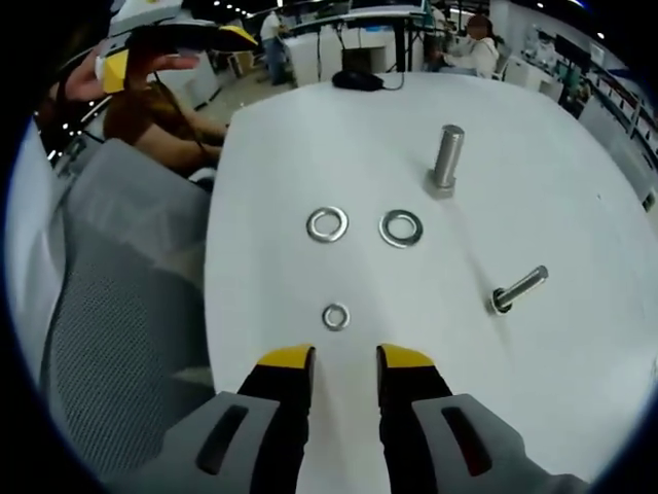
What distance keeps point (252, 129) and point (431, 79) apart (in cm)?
41.2

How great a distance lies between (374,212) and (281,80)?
3647 mm

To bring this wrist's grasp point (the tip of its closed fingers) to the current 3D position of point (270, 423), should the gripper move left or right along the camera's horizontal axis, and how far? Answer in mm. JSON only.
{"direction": "left", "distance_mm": 24}

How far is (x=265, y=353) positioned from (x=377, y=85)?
1.450 ft

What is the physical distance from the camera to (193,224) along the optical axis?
237 mm

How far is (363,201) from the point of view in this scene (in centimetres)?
19.3

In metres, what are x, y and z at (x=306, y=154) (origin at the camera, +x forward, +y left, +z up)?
(0.241, 0.035, 0.114)

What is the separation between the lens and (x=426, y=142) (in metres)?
0.227

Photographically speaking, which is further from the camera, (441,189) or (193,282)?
(193,282)

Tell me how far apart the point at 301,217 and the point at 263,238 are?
3.9 cm

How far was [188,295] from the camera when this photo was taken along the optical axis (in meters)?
0.192

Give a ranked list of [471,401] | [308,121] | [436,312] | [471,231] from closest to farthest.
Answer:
[471,401]
[436,312]
[471,231]
[308,121]

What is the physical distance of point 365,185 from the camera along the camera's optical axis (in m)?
0.202

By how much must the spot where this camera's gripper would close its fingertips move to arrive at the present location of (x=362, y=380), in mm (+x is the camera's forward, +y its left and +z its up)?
(-3, -13, -22)

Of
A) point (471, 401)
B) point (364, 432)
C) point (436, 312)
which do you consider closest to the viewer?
point (471, 401)

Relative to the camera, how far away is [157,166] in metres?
0.196

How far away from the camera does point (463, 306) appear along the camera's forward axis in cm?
13.5

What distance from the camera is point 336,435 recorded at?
0.343 feet

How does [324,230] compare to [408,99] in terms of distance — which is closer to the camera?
[324,230]

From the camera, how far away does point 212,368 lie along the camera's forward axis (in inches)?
5.35

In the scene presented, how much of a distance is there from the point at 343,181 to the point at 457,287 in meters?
0.142

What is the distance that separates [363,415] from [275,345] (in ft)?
0.257

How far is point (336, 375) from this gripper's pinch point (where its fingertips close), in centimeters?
2.0

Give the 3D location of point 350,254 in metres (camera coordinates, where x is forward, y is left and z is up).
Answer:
(0.168, -0.010, -0.003)

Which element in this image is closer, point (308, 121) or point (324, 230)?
point (324, 230)

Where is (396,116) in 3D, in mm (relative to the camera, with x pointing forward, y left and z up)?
(265, -86, 193)

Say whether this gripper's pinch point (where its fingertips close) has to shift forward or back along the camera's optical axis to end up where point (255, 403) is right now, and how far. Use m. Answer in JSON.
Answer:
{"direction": "back", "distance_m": 0.069}
